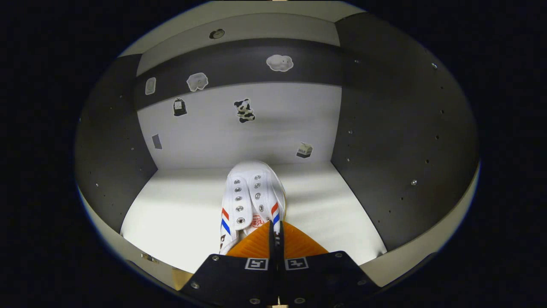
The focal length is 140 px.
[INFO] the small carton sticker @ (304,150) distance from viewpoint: 326 millimetres
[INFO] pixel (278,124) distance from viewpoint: 282 millimetres
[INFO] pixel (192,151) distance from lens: 297 millimetres
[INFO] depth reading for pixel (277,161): 339 millimetres
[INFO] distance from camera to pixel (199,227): 174 millimetres
